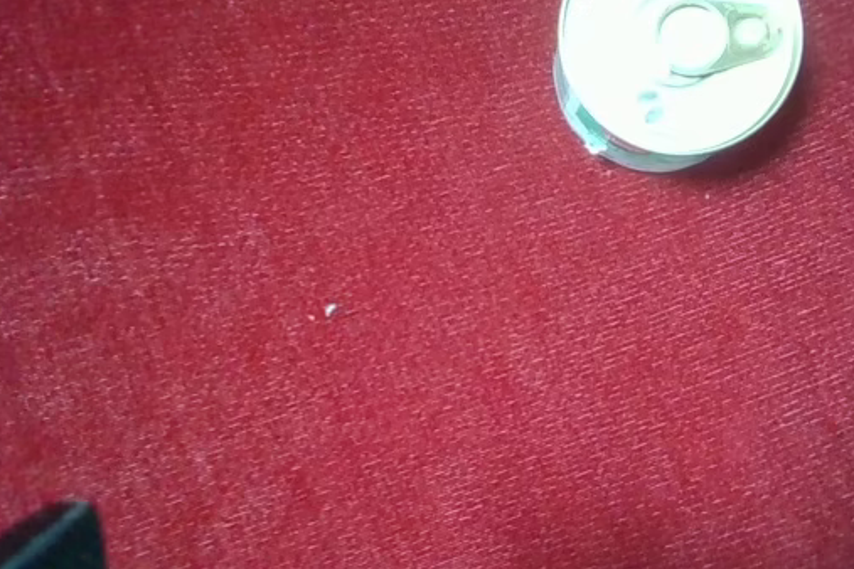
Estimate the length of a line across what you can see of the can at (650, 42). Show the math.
Physical size ≈ 6.5 cm
Opposite edges: (558, 42), (802, 42)
Apparent size = 802 - 558 = 244 px
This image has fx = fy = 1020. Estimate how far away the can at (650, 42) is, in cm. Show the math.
Distance = focal length × physical size / apparent size = 1020 × 6.5 / 244 = 27.2 cm
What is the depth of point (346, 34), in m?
0.305
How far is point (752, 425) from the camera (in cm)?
30.5
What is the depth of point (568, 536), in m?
0.300
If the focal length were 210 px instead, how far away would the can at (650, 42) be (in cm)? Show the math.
Distance = focal length × physical size / apparent size = 210 × 6.5 / 244 = 5.6 cm
